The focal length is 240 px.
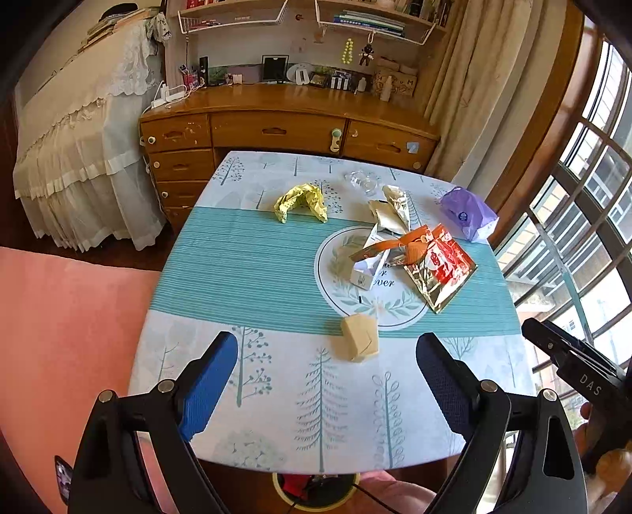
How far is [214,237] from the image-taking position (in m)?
0.397

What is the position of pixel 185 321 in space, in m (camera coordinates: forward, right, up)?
(0.304, -0.200, -0.072)

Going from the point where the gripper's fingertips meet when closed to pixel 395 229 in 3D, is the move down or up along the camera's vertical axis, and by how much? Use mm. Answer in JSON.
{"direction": "up", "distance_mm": 114}

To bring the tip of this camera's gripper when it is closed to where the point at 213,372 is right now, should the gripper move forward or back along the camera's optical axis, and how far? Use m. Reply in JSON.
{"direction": "back", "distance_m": 0.045}

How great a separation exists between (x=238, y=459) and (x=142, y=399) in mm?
234

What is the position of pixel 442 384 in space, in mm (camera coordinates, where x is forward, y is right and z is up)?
(83, 48, -46)

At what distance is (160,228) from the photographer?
1145mm

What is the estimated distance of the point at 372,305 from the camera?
1.179 ft

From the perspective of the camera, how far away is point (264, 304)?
33.8cm

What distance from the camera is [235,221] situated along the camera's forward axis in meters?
0.425

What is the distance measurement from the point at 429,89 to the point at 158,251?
1.583 m

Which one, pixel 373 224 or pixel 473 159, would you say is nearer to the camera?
pixel 373 224

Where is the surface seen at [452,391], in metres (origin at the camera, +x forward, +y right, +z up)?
(0.076, 0.049, -0.046)

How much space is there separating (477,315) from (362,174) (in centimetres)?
35.2

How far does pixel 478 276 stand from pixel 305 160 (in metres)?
0.496

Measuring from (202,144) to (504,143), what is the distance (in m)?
1.098

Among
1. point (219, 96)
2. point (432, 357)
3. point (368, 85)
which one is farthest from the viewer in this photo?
point (368, 85)

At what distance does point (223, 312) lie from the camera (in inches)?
12.67

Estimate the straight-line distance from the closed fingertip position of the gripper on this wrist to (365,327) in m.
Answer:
0.191

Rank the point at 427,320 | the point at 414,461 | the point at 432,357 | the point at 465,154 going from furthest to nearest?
1. the point at 465,154
2. the point at 427,320
3. the point at 414,461
4. the point at 432,357

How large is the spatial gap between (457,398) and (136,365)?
373 mm

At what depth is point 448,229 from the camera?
0.497 metres

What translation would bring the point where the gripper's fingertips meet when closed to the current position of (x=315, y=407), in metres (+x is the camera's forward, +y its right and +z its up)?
(0.134, -0.010, -0.131)

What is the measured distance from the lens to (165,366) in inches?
10.24

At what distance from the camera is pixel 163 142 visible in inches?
29.04

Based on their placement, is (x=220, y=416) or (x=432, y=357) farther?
(x=220, y=416)

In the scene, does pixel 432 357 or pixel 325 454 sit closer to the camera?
pixel 432 357
